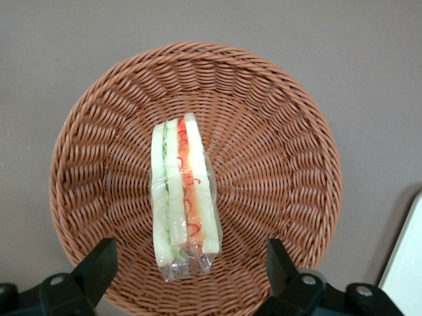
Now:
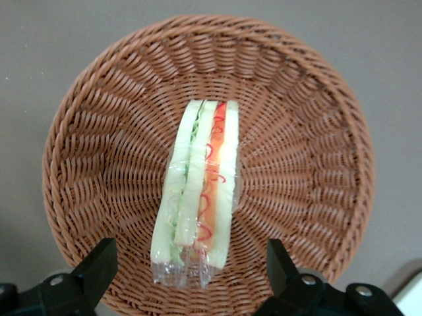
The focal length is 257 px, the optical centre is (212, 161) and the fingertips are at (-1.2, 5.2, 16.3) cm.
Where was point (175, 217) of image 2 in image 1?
[167, 225]
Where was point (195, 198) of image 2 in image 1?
[178, 204]
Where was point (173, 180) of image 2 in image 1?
[157, 196]
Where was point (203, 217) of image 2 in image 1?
[189, 217]
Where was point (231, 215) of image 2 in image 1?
[212, 209]
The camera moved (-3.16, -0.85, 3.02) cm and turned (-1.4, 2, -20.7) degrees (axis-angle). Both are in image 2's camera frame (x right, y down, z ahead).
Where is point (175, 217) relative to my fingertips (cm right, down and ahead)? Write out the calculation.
Match in image 1: (167, 225)
Lens distortion: small
Corrected for the turn = (167, 225) rotated by (1.4, -2, 20.7) degrees = (139, 197)
Shift in x = 139 − 175 = -36 px
Pixels from centre = 139 − 212 = -73 px
Depth = (focal length × move right − pixels from centre × move ahead) / shift = (257 × (-3.16) − (-73) × 3.02) / (-36) = (-812.12 − (-220.46)) / (-36) = -591.66 / (-36) = 16.4 cm
Right of the camera = (x − centre x) × depth / focal length = (175 − 212) × 16.4 / 257 = -2.4 cm
Down from the camera = (y − centre y) × depth / focal length = (217 − 161) × 16.4 / 257 = 3.6 cm
From the fingertips = (right, down, depth) − fingertips = (-2.4, 3.6, 16.4) − (-1.2, 5.2, 16.3) = (-1.2, -1.6, 0.1) cm
If I closed now, would that point be between the fingertips? maybe
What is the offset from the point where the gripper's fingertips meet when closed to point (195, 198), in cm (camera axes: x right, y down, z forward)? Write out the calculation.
Match in image 1: (178, 204)
Lens distortion: small
Corrected for the turn = (178, 204) rotated by (1.4, -2, 20.7) degrees = (157, 182)
Shift in x = 157 − 195 = -38 px
Pixels from centre = 157 − 212 = -55 px
Depth = (focal length × move right − pixels from centre × move ahead) / shift = (257 × (-3.16) − (-55) × 3.02) / (-38) = (-812.12 − (-166.1)) / (-38) = -646.02 / (-38) = 17.0 cm
Right of the camera = (x − centre x) × depth / focal length = (195 − 212) × 17.0 / 257 = -1.1 cm
Down from the camera = (y − centre y) × depth / focal length = (198 − 161) × 17.0 / 257 = 2.4 cm
From the fingertips = (right, down, depth) − fingertips = (-1.1, 2.4, 17.0) − (-1.2, 5.2, 16.3) = (0.1, -2.8, 0.7) cm
If I closed now, would that point be between the fingertips? no
